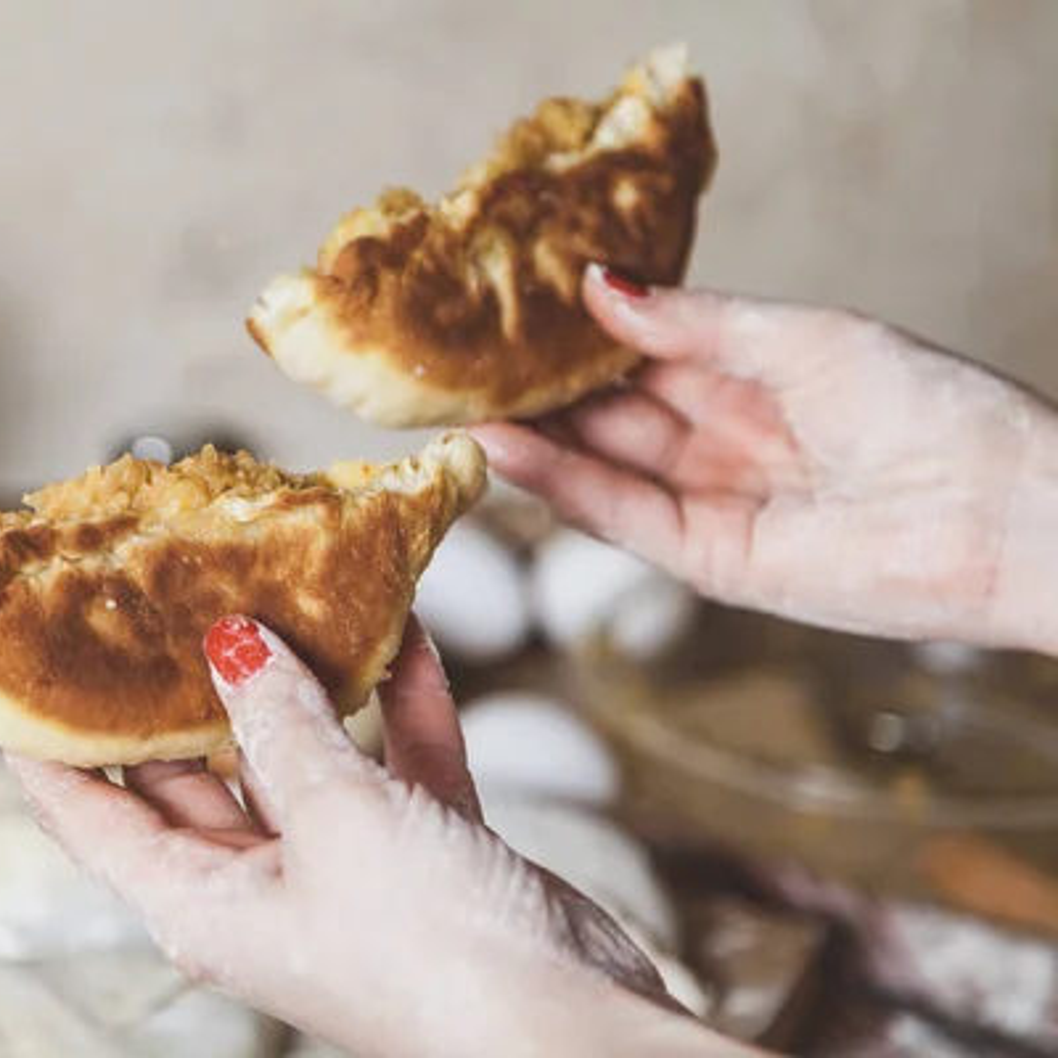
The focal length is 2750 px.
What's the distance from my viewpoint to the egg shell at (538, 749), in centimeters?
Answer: The depth is 83.0 centimeters.
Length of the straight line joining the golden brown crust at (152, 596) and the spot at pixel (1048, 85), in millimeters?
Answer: Straight line: 501 millimeters.
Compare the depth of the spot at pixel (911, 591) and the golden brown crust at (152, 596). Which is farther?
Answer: I'd go with the spot at pixel (911, 591).
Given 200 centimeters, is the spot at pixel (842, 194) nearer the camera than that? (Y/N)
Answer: Y.
